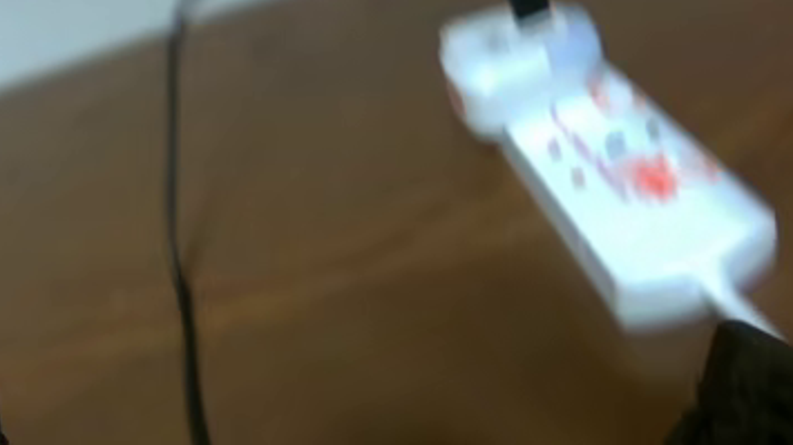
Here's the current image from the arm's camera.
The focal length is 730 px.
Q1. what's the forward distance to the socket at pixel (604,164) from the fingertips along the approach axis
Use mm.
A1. approx. 193 millimetres

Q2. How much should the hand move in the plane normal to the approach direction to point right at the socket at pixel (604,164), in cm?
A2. right: 11.6 centimetres and down: 6.1 centimetres

